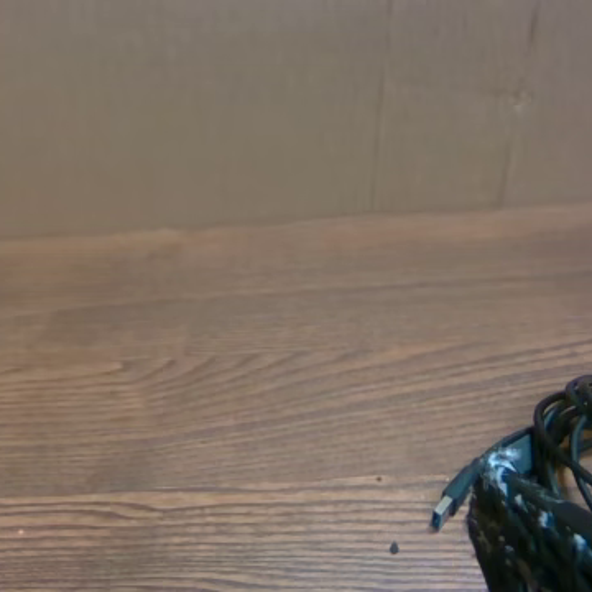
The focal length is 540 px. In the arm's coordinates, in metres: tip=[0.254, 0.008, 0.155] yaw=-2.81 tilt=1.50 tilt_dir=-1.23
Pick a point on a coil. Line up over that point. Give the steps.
Coil: pixel (569, 420)
Spot straight below the gripper: below the image
Error right in the image ≈ 0.186 m
Error up in the image ≈ 0.155 m
Image right, in the arm's axes = (cos(yaw), sin(yaw)) = (cos(-2.81), sin(-2.81)) = (-0.946, -0.326)
Image up, in the arm's axes = (-sin(yaw), cos(yaw)) = (0.326, -0.946)
Move = error right × image right + error up × image up = 0.186 × (-0.946, -0.326) + 0.155 × (0.326, -0.946) = (-0.125, -0.207) m
Goal = tip + move = (0.254, 0.008) + (-0.125, -0.207) = (0.129, -0.199) m
Distance to move = √((-0.125)² + (-0.207)²) = 0.242 m
Already lined up (within 0.02 m)? 0.242 ≥ 0.02, so no
